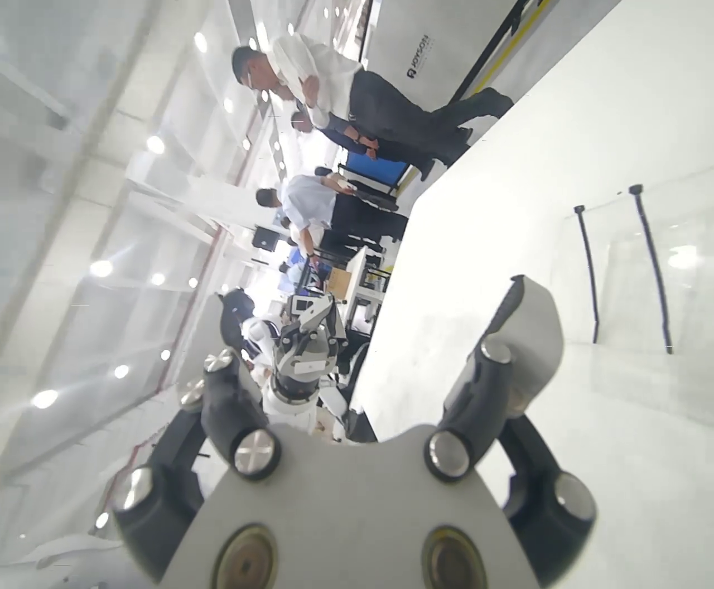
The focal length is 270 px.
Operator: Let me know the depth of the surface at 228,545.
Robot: About 0.05 m
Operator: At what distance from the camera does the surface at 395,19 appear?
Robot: About 1.88 m
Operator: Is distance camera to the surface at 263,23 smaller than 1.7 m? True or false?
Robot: False
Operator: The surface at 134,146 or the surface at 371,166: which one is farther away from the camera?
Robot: The surface at 371,166
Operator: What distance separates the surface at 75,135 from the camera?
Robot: About 2.15 m
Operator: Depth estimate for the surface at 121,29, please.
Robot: About 2.19 m
